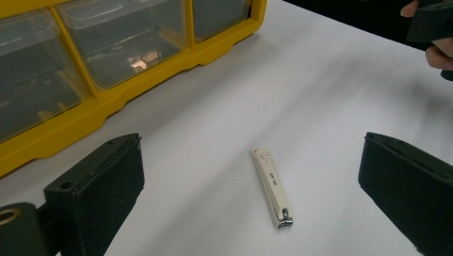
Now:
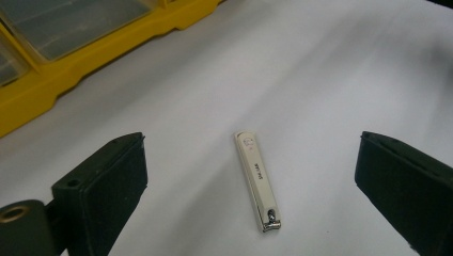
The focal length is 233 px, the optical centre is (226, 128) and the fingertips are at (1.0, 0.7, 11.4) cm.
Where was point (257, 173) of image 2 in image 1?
[272, 181]
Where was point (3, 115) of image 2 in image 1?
[68, 131]
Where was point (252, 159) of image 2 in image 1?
[268, 169]
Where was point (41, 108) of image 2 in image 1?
[94, 126]
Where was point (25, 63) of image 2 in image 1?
[87, 90]
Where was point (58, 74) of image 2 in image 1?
[110, 99]
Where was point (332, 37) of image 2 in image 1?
[329, 74]
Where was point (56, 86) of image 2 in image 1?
[107, 109]
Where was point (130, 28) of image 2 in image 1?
[165, 64]
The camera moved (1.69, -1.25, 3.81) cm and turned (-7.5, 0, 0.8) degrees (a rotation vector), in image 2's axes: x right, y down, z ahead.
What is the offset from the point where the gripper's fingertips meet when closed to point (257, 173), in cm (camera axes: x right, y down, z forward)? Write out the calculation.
Match in image 1: (272, 181)
Lens distortion: small
Without the rotation = (272, 181) rotated by (7.5, 0, -0.8) degrees = (272, 149)
Parallax in y = 149 - 173 = -24 px
Pixels from centre = 149 - 128 = 21 px
Depth = (focal length · move down - pixels from centre · move ahead) / parallax = (233 · (-1.25) - 21 · 3.81) / (-24) = (-291.25 - 80.01) / (-24) = -371.26 / (-24) = 15.5 cm
Right of the camera = (x - centre x) · depth / focal length = (257 - 226) · 15.5 / 233 = 2.1 cm
Down from the camera = (y - centre y) · depth / focal length = (173 - 128) · 15.5 / 233 = 3.0 cm
Offset = (right, down, depth) - fingertips = (2.1, 3.0, 15.5) - (1.0, 0.7, 11.4) = (1.1, 2.3, 4.1) cm
Would closing now pinch that exact spot? no
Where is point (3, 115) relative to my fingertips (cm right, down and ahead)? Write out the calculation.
Match in image 1: (68, 131)
Lens distortion: small
Without the rotation = (68, 131) rotated by (7.5, 0, -0.8) degrees = (67, 103)
Parallax in x = 67 - 3 = 64 px
Pixels from centre = 67 - 226 = -159 px
Depth = (focal length · move right - pixels from centre · move ahead) / parallax = (233 · 1.69 - (-159) · 3.81) / 64 = (393.77 - (-605.79)) / 64 = 999.56 / 64 = 15.6 cm
Right of the camera ≈ -15.1 cm
Down from the camera ≈ -0.8 cm
Offset = (right, down, depth) - fingertips = (-15.1, -0.8, 15.6) - (1.0, 0.7, 11.4) = (-16.1, -1.5, 4.2) cm
Would closing now pinch that exact spot? no
